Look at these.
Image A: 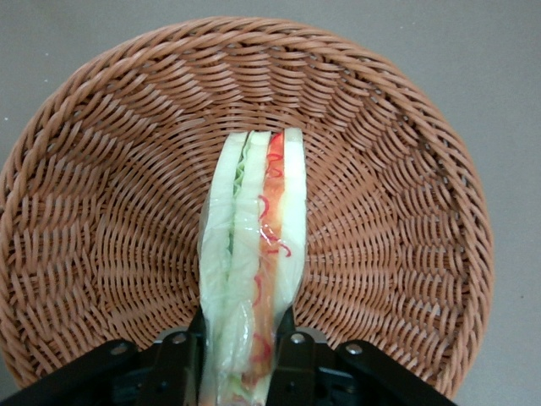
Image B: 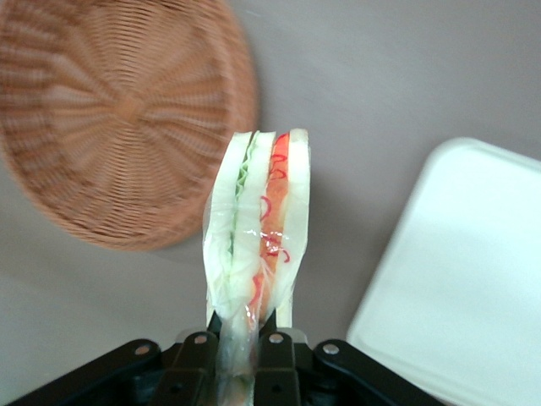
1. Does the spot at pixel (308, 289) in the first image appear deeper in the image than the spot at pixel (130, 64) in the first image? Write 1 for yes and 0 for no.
1
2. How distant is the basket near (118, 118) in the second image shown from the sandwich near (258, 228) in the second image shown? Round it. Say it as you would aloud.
twenty-eight centimetres
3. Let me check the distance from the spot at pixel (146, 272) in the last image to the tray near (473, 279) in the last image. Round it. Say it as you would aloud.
thirty-seven centimetres
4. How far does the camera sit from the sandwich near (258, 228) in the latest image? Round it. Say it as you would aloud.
fifteen centimetres
